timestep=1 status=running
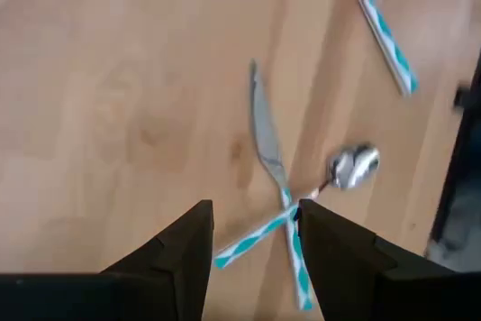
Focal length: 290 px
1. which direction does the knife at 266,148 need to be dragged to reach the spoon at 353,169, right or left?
right
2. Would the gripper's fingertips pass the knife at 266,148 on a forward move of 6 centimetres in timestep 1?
no
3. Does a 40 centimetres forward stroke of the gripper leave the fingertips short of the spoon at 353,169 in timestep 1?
no
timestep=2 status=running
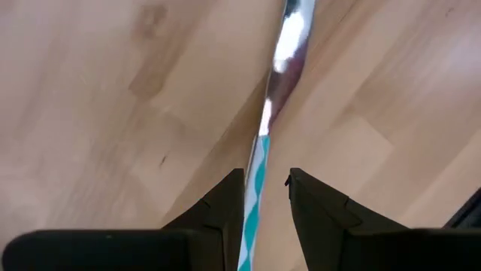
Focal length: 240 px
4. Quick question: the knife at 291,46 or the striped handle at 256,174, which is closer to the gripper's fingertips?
striped handle
